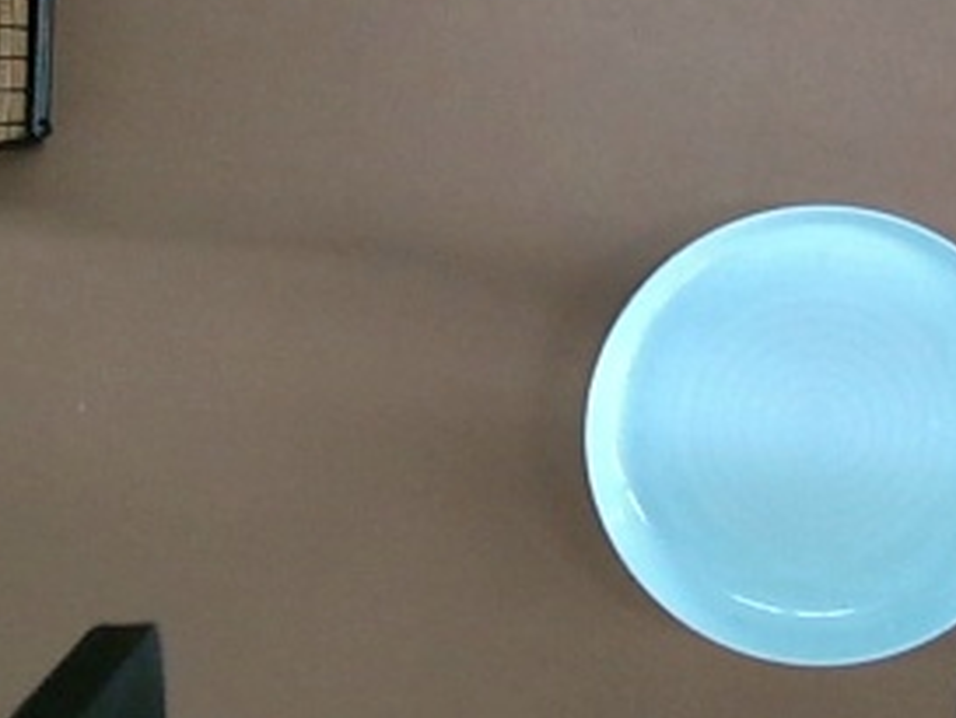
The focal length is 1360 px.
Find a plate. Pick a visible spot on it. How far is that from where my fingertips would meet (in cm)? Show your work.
Where the fingertips would meet: at (577, 667), depth ≈ 16.4 cm
Plate: at (817, 394), depth ≈ 54.6 cm
Ahead = object depth − fingertip depth = 54.6 − 16.4 = 38.2 cm
Right of the fingertips ≈ 7.1 cm
Down from the fingertips ≈ 2.9 cm
Distance = √(ahead² + right² + down²) = √(38.2² + 7.1² + 2.9²) = 39.0 cm
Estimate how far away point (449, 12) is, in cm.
54.1
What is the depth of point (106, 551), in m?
0.567
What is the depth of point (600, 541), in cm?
55.8
